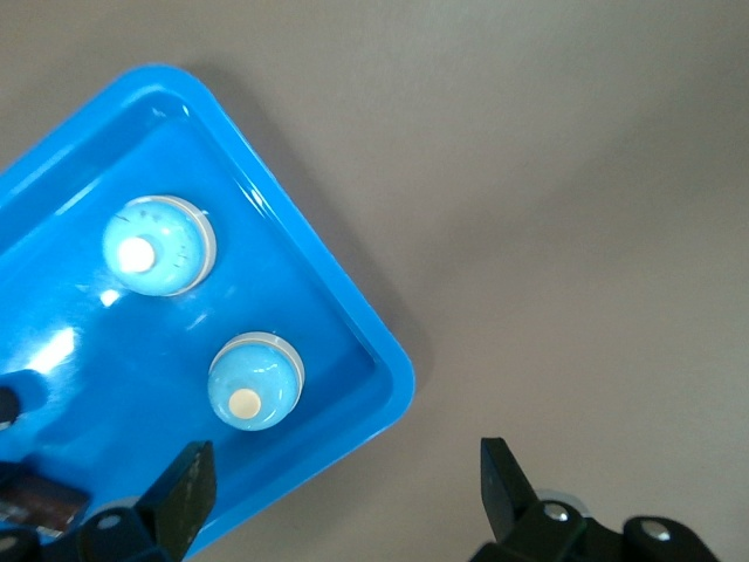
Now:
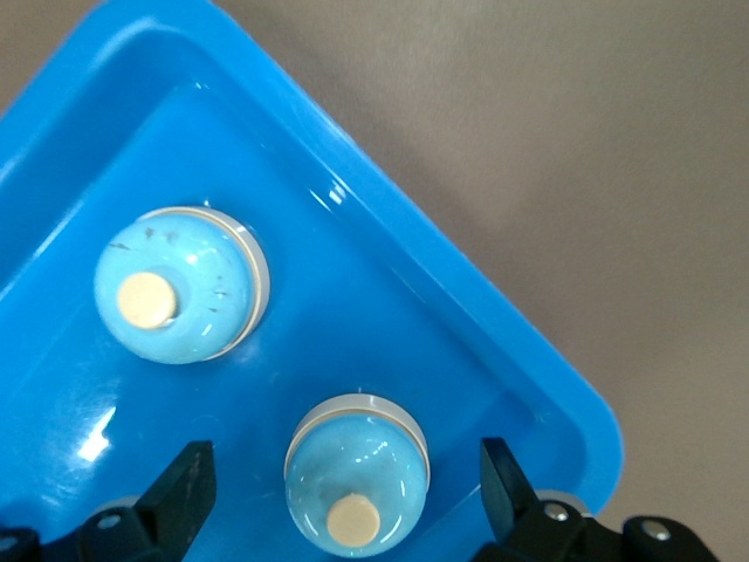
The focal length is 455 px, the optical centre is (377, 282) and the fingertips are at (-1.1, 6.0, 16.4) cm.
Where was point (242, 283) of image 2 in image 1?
[197, 252]
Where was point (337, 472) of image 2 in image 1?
[240, 375]
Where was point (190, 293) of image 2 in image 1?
[163, 254]
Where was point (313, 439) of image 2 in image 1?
[230, 354]
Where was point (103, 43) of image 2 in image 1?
[128, 95]
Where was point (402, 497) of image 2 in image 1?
[278, 398]
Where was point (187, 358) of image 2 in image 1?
[156, 293]
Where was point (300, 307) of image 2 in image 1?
[234, 270]
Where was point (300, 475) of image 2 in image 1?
[217, 374]
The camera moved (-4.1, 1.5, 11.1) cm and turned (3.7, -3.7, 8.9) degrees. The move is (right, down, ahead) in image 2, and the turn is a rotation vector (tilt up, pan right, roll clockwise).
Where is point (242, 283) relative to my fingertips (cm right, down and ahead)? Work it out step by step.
Match in image 1: (197, 252)
Lens distortion: small
Corrected for the turn = (197, 252) rotated by (-3.7, 3.7, -8.9) degrees = (230, 307)
Parallax in y = 307 - 283 = 24 px
Pixels from centre = 307 - 282 = 25 px
Depth = (focal length * move down - pixels from centre * move ahead) / parallax = (455 * 1.5 - 25 * 11.1) / 24 = (682.5 - 277.5) / 24 = 405 / 24 = 16.9 cm
Right of the camera = (x - centre x) * depth / focal length = (242 - 377) * 16.9 / 455 = -5.0 cm
Down from the camera = (y - centre y) * depth / focal length = (283 - 282) * 16.9 / 455 = 0.0 cm
From the fingertips = (right, down, depth) - fingertips = (-5.0, 0.0, 16.9) - (-1.1, 6.0, 16.4) = (-3.9, -6.0, 0.5) cm
Between the fingers? no
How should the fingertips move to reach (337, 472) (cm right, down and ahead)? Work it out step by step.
Match in image 1: (240, 375)
Lens distortion: small
Corrected for the turn = (240, 375) rotated by (-3.7, 3.7, -8.9) degrees = (288, 422)
Parallax in y = 422 - 472 = -50 px
Pixels from centre = 422 - 282 = 140 px
Depth = (focal length * move down - pixels from centre * move ahead) / parallax = (455 * 1.5 - 140 * 11.1) / (-50) = (682.5 - 1554) / (-50) = -871.5 / (-50) = 17.4 cm
Right of the camera = (x - centre x) * depth / focal length = (337 - 377) * 17.4 / 455 = -1.5 cm
Down from the camera = (y - centre y) * depth / focal length = (472 - 282) * 17.4 / 455 = 7.3 cm
From the fingertips = (right, down, depth) - fingertips = (-1.5, 7.3, 17.4) - (-1.1, 6.0, 16.4) = (-0.4, 1.3, 1.0) cm
Between the fingers? maybe
